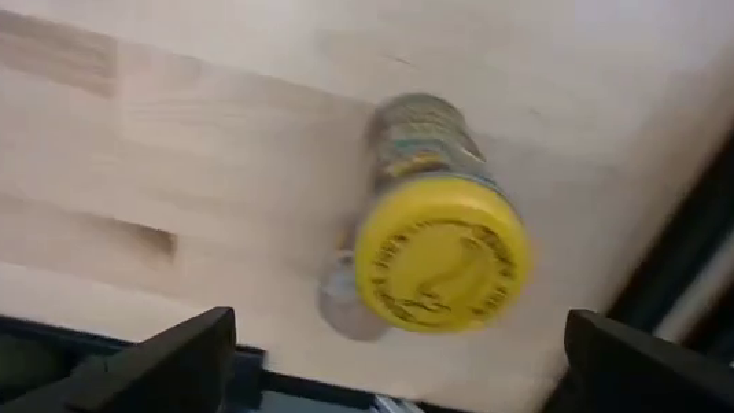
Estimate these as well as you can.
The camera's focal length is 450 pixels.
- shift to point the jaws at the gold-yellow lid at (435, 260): 0.010 meters to the right; 0.011 meters up
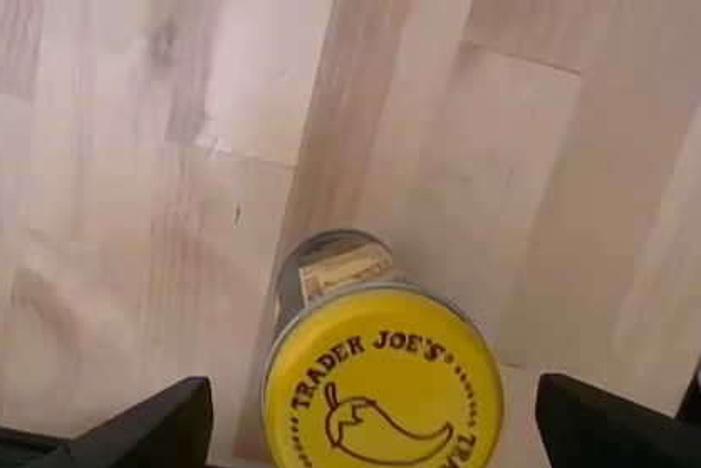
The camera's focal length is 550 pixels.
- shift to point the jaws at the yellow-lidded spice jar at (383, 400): 0.003 meters to the right; 0.002 meters up
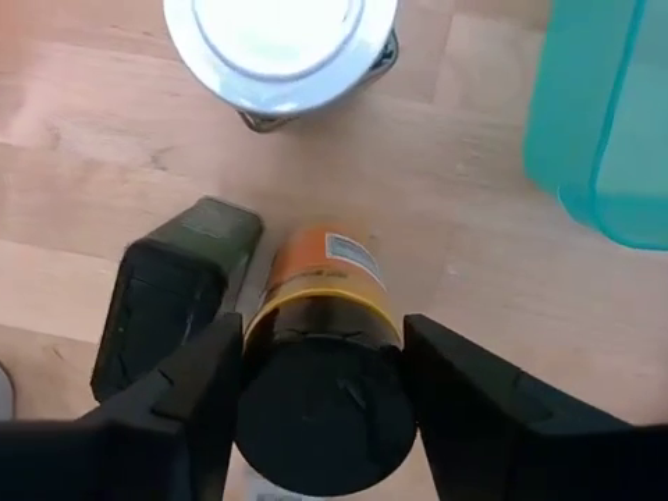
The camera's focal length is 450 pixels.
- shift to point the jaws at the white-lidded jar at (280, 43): 0.011 meters to the left; 0.063 meters up
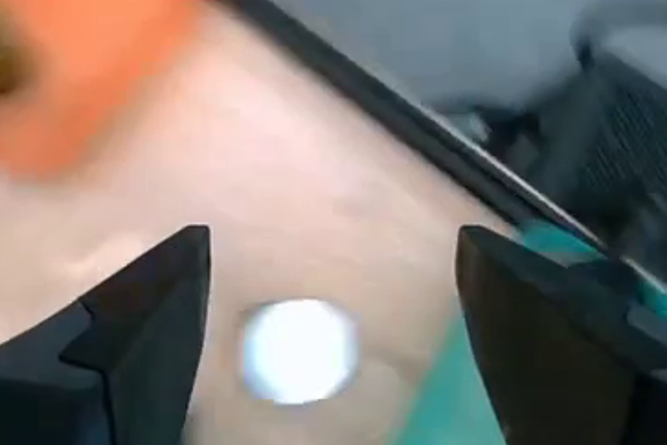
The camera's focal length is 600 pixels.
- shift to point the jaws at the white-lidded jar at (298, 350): 0.001 meters to the left; 0.124 meters down
